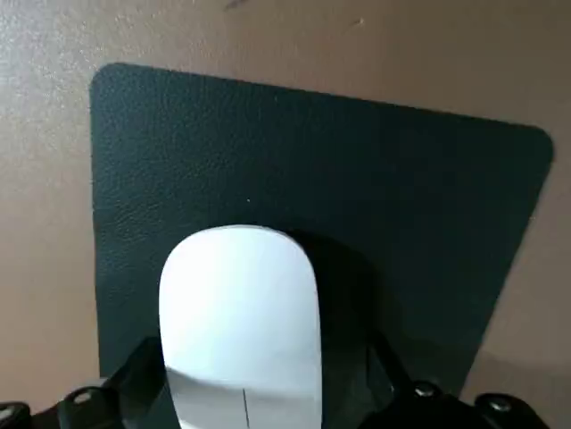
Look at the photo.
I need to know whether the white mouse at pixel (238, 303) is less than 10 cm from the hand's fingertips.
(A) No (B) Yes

B

